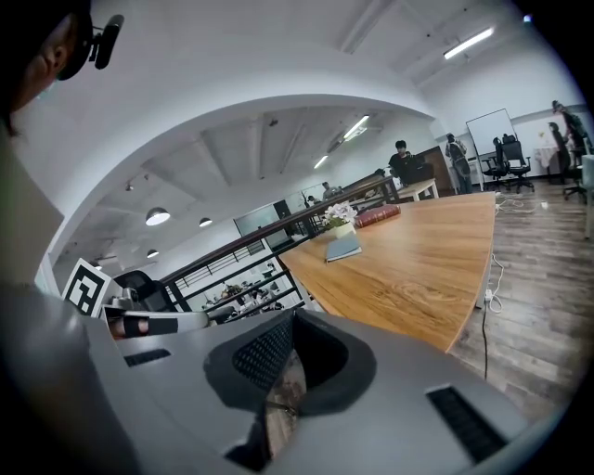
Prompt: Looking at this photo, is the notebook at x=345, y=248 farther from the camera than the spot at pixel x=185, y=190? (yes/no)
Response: no

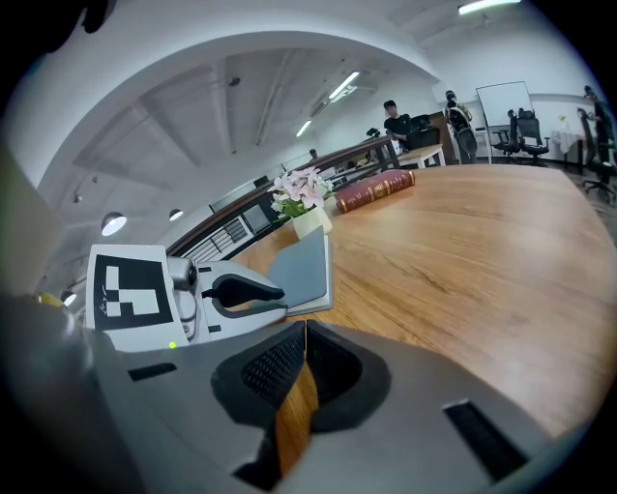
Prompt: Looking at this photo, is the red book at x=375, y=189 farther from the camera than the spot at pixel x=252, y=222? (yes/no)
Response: no

